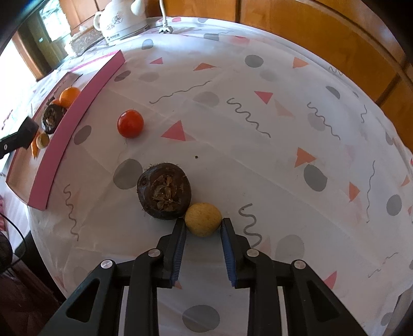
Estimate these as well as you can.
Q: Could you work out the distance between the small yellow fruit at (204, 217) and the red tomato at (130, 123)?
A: roughly 0.111 metres
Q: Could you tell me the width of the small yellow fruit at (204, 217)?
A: roughly 0.026 metres
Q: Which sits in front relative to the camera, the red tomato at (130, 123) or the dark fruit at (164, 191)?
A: the dark fruit
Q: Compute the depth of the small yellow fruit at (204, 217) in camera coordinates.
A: roughly 0.106 metres
